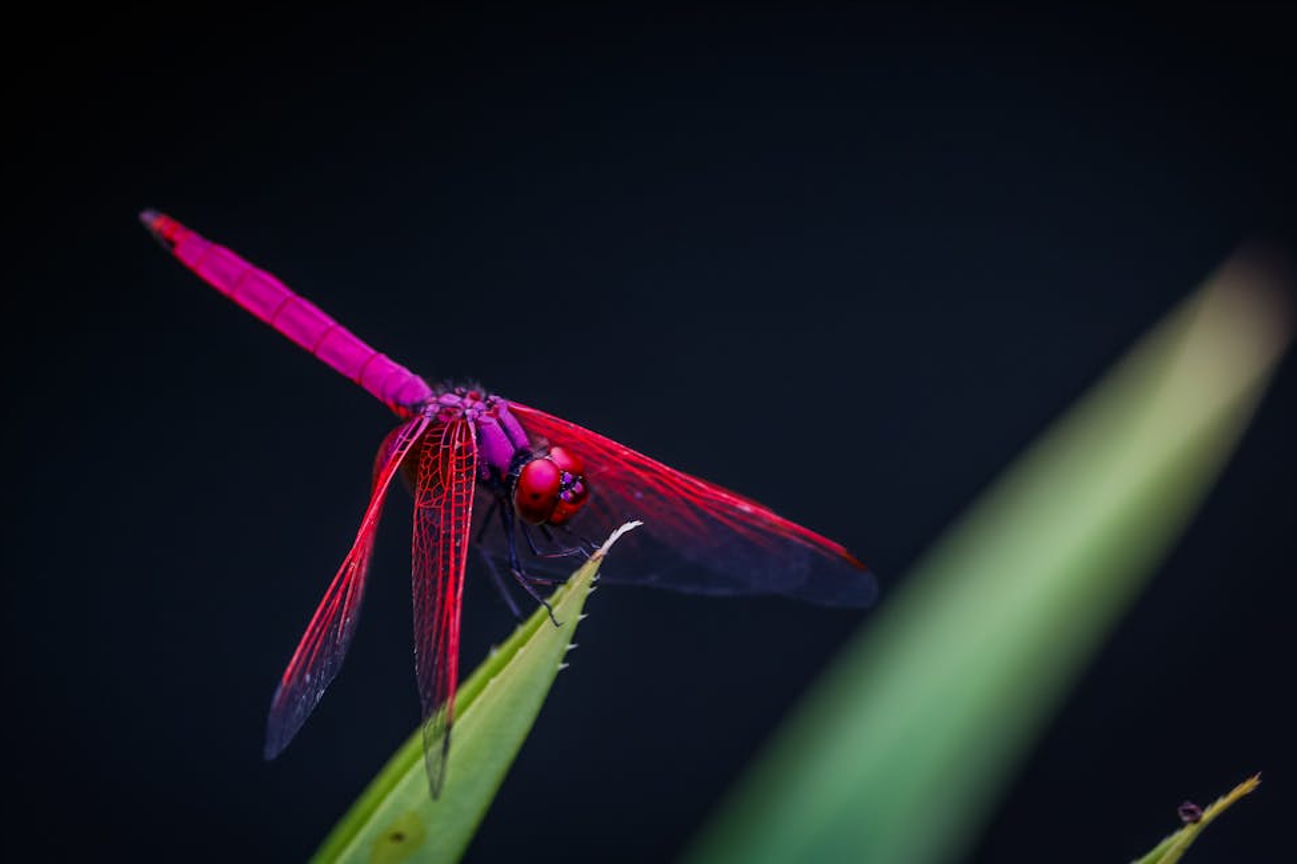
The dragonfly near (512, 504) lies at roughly 0.11 meters from the camera.
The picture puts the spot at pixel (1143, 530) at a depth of 0.10 meters.
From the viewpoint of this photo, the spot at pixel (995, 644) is 0.10 meters away.
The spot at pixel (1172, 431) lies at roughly 0.10 meters from the camera.
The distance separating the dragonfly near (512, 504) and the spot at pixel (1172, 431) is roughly 0.04 meters.
